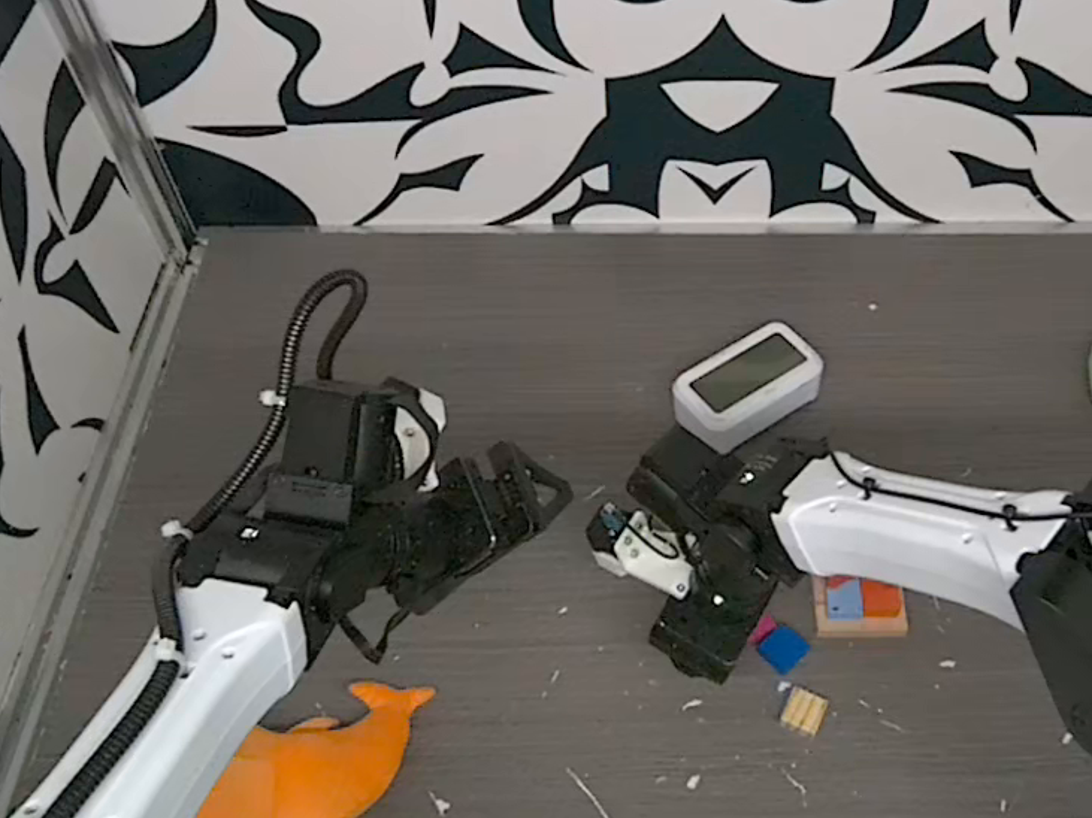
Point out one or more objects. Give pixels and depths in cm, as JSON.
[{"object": "small natural wood cube", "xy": [802, 711], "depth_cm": 88.3}]
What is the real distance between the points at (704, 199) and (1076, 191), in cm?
41.0
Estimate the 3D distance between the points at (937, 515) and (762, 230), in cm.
72.2
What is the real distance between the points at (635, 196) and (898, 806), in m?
0.688
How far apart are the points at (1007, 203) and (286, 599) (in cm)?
94.4
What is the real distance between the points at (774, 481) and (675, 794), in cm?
31.1
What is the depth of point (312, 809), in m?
0.799
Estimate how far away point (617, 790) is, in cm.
86.3
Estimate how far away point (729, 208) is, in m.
1.260
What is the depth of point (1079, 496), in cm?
57.2
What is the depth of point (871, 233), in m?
1.276
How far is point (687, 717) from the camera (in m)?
0.899
